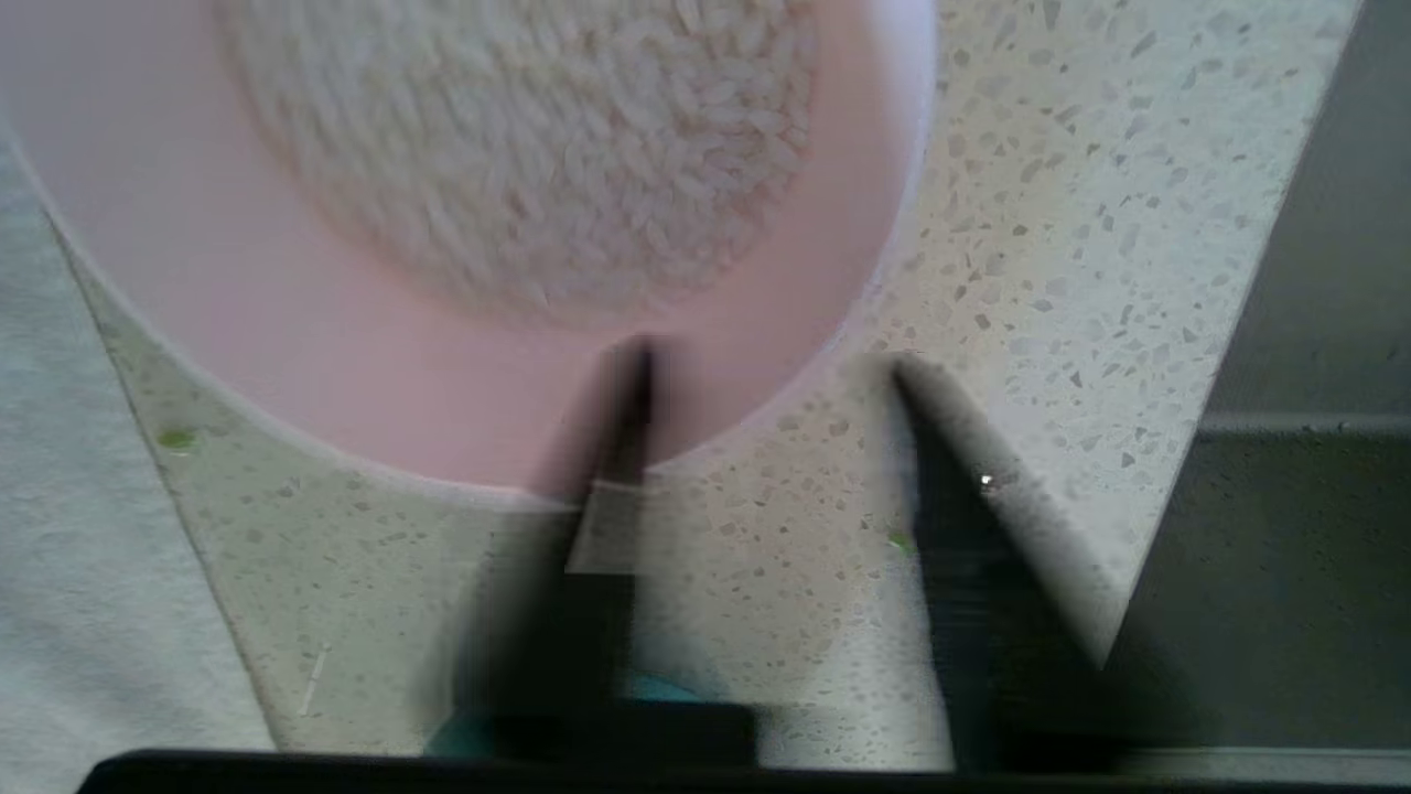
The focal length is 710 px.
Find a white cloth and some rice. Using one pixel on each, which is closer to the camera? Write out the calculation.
White cloth: pixel (125, 679), depth ~ 20.7 cm
Rice: pixel (556, 141), depth ~ 13.9 cm
Compare the depths: 13.9 < 20.7
Answer: rice
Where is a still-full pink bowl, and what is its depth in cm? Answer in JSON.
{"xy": [423, 389], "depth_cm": 15.1}
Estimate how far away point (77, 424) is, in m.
0.17
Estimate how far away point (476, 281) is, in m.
0.15
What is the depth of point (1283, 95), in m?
0.14
